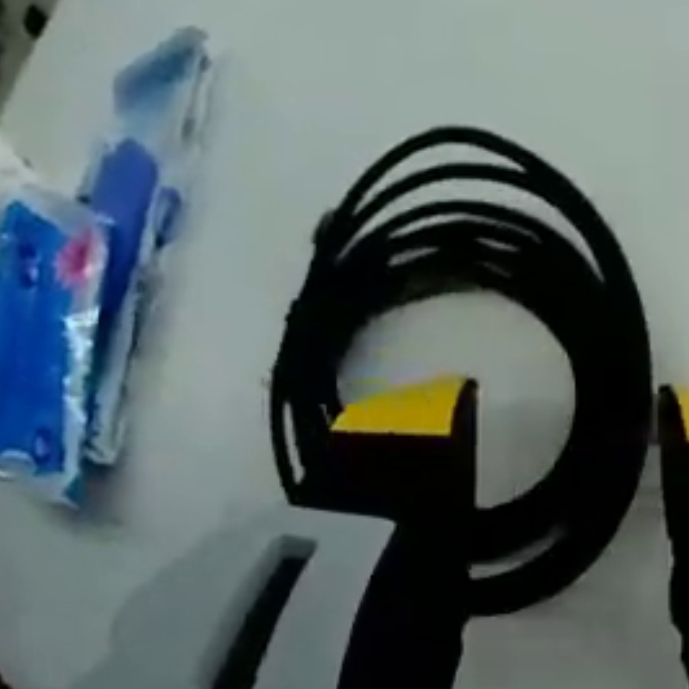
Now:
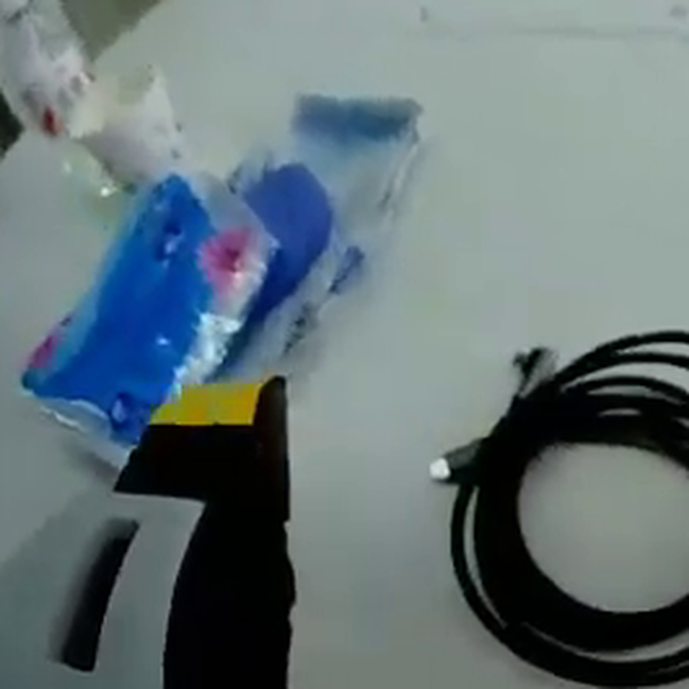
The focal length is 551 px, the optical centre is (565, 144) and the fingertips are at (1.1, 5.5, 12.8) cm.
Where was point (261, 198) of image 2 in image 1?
[101, 189]
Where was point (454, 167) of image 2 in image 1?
[255, 76]
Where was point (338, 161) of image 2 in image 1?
[153, 119]
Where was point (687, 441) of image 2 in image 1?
[493, 263]
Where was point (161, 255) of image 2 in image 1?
[28, 283]
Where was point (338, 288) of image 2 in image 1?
[164, 238]
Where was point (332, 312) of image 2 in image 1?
[171, 264]
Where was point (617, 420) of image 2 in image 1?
[415, 267]
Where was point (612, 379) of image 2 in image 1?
[395, 220]
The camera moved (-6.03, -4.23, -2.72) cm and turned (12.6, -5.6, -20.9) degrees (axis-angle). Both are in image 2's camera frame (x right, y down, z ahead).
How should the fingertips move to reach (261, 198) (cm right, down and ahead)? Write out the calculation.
In image 1: (101, 189)
Lens distortion: too large to triangulate
Depth ≈ 26.4 cm
Right of the camera ≈ -16.4 cm
Down from the camera ≈ 2.9 cm
From the fingertips = (right, down, depth) − fingertips = (-16.4, 2.9, 26.4) − (1.1, 5.5, 12.8) = (-17.5, -2.6, 13.6) cm
Between the fingers? no
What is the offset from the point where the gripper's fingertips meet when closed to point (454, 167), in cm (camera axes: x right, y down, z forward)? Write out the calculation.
In image 1: (255, 76)
Lens distortion: too large to triangulate
Depth ≈ 28.5 cm
Right of the camera = (x − centre x) × depth / focal length = (454 − 565) × 28.5 / 551 = -5.7 cm
Down from the camera = (y − centre y) × depth / focal length = (167 − 144) × 28.5 / 551 = 1.2 cm
From the fingertips = (right, down, depth) − fingertips = (-5.7, 1.2, 28.5) − (1.1, 5.5, 12.8) = (-6.8, -4.3, 15.7) cm
Between the fingers? no
